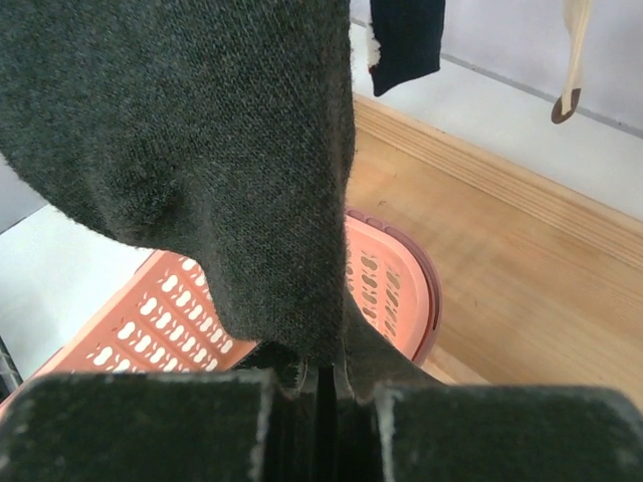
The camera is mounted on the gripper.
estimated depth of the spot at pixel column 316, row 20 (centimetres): 6.8
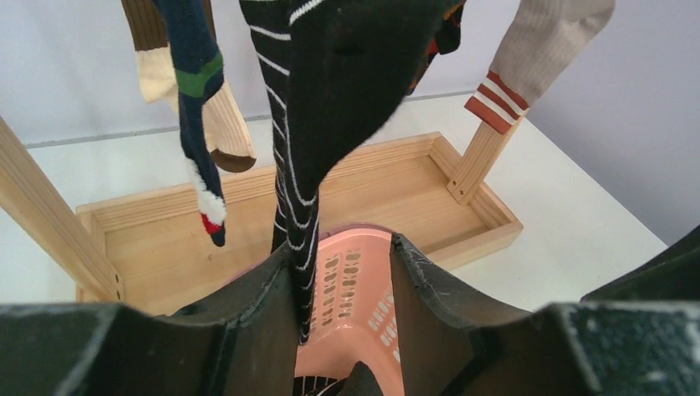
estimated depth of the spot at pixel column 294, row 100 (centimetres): 9.4
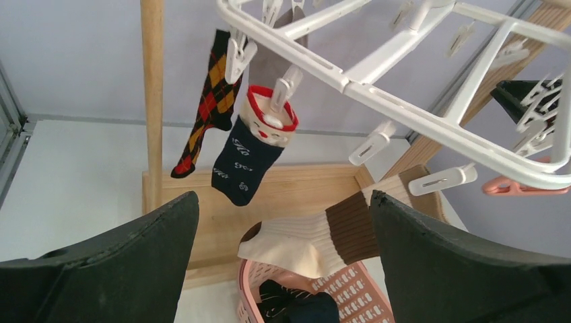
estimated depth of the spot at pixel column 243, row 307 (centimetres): 44.0
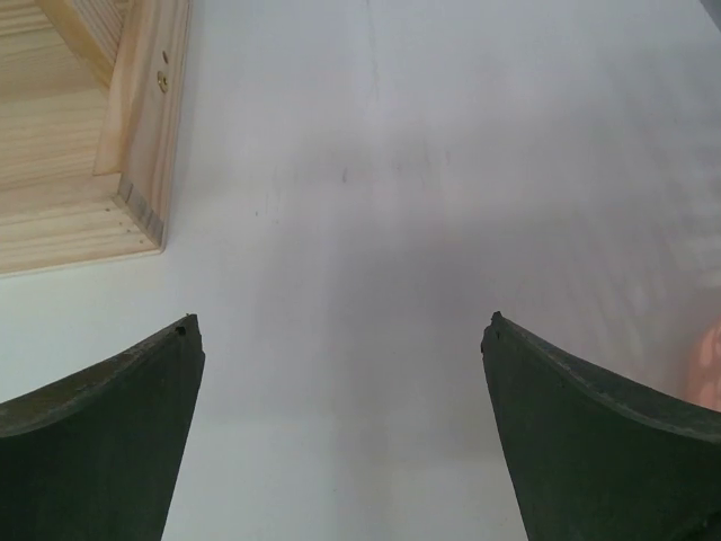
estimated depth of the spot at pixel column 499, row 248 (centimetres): 25.0
